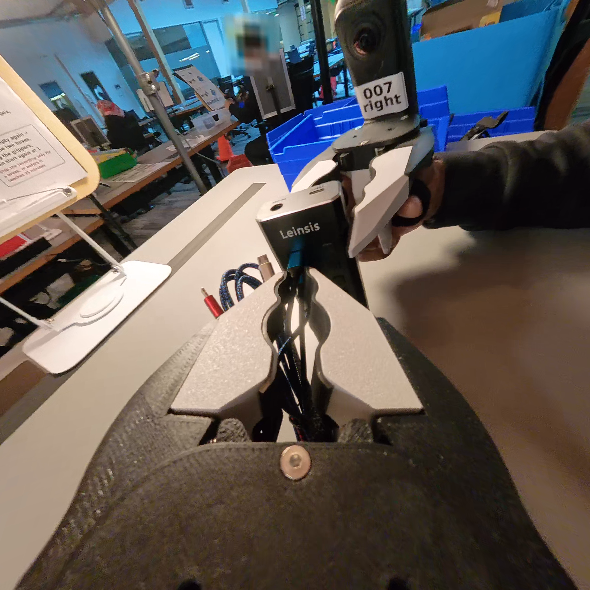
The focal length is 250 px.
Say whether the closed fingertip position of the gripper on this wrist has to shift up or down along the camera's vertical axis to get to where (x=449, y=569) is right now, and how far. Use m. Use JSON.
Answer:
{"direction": "down", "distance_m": 0.058}

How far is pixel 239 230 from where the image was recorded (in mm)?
497

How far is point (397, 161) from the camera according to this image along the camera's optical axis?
16.8 centimetres

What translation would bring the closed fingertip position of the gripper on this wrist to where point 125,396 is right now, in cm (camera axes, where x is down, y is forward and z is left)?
(13.3, 13.5, 19.8)

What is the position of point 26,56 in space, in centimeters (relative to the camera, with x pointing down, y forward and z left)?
(-424.9, 441.4, 479.2)

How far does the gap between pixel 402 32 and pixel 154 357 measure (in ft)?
1.282

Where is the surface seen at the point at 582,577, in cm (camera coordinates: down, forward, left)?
(14.7, 12.9, -15.0)

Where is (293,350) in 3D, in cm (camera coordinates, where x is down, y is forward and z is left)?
(2.8, 12.5, 0.1)

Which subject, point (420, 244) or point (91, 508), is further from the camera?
point (420, 244)

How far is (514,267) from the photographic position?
0.270 metres

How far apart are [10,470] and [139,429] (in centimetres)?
36.2

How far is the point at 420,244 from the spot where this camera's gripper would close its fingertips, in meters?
0.254

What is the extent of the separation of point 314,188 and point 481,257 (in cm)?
25.6

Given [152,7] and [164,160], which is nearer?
[164,160]

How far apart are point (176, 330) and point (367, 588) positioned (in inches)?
13.93

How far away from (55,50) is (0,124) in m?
7.370

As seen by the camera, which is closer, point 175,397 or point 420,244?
point 175,397

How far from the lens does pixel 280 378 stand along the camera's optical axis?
11.6 cm

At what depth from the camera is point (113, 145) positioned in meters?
3.137

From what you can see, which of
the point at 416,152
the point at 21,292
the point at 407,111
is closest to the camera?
the point at 416,152

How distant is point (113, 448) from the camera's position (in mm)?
56

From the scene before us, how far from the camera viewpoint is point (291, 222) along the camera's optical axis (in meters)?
0.138

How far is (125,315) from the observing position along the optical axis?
15.42 inches

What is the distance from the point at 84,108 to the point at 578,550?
7.584 meters

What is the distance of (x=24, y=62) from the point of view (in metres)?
4.422

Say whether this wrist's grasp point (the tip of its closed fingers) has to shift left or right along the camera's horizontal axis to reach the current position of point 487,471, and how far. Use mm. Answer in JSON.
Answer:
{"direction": "right", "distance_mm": 41}

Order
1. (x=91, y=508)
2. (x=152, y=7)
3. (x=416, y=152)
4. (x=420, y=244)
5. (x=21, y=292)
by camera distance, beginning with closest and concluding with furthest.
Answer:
1. (x=91, y=508)
2. (x=416, y=152)
3. (x=420, y=244)
4. (x=21, y=292)
5. (x=152, y=7)
